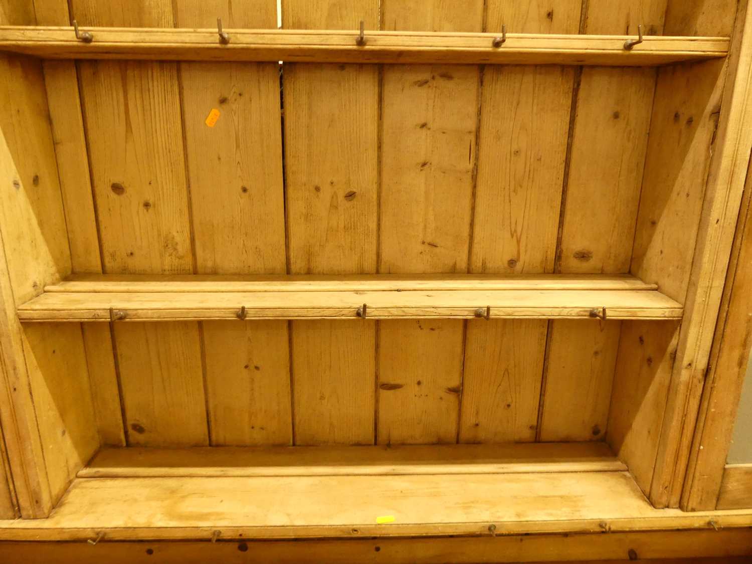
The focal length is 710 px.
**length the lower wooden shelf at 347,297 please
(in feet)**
3.8

